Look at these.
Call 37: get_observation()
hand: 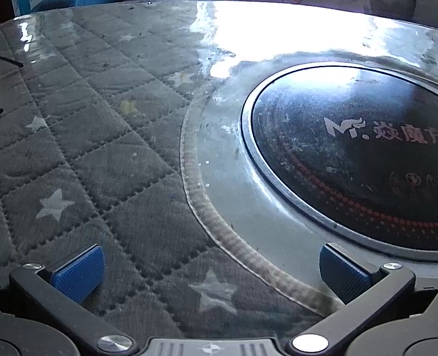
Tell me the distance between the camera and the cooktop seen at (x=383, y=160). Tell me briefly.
Depth: 21.6 cm.
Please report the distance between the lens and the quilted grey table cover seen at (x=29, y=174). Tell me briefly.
About 20.2 cm.
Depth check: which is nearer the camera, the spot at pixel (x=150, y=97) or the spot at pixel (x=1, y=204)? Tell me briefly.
The spot at pixel (x=1, y=204) sits closer.
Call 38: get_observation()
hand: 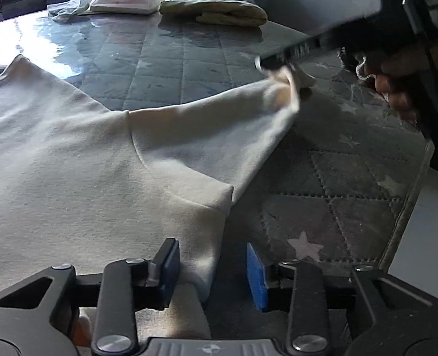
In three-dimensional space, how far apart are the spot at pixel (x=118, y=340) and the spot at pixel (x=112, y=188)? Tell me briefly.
Best guess: 14.8 cm.
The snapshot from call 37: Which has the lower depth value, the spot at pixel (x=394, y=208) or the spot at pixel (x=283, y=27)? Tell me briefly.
The spot at pixel (x=394, y=208) is closest.
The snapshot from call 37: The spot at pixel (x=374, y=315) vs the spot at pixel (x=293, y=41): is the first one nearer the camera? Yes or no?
yes
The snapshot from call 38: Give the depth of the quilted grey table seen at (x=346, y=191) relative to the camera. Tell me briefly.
Close to 23.8 cm.
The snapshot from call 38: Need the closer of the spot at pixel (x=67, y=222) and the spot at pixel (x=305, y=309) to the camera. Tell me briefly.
The spot at pixel (x=305, y=309) is nearer.
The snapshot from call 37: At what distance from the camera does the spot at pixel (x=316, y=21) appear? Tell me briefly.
42.8 cm from the camera.
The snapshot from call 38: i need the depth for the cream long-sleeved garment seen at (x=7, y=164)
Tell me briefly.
It's roughly 20.7 cm from the lens.
